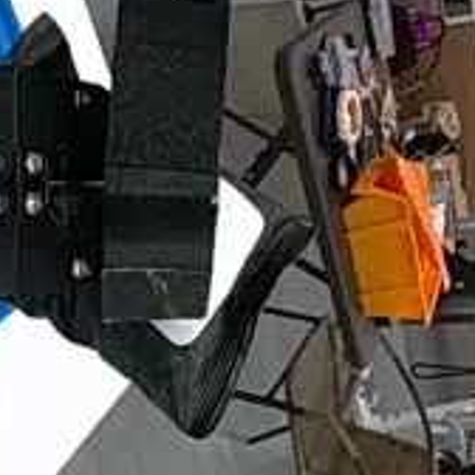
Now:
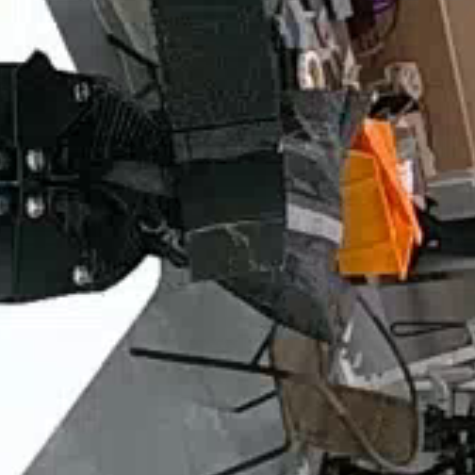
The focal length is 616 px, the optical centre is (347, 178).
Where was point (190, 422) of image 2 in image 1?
[201, 450]
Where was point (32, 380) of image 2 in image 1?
[45, 410]
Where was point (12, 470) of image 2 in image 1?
out of view
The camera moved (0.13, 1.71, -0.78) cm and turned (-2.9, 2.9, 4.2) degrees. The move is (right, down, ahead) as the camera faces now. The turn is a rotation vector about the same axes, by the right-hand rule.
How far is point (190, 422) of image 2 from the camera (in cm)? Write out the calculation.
Match in image 1: (201, 450)
Lens distortion: small
Without the rotation = (201, 450) rotated by (2.9, -2.9, -4.2) degrees = (190, 428)
Shift in y = 428 - 422 = 6 px, too small to triangulate
Estimated depth ~ 202.7 cm
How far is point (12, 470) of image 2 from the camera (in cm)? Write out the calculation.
Match in image 1: out of view, so can't triangulate
Estimated depth ~ 47.5 cm
